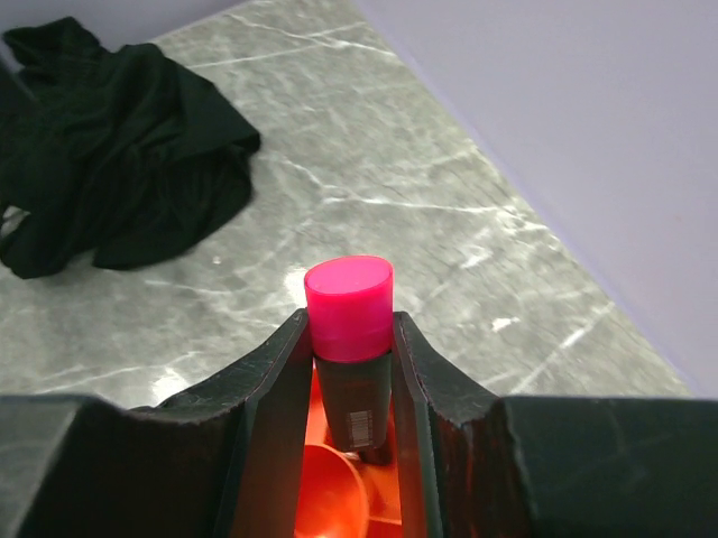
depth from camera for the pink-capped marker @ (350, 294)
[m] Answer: 0.123 m, roughly.
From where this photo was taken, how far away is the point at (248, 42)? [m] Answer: Approximately 0.525 m.
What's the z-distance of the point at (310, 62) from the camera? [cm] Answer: 50.3 cm or so.
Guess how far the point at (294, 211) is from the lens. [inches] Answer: Around 16.5 in.
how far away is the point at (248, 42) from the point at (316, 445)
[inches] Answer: Just about 19.2 in.
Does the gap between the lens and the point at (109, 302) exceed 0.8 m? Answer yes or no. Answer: No.
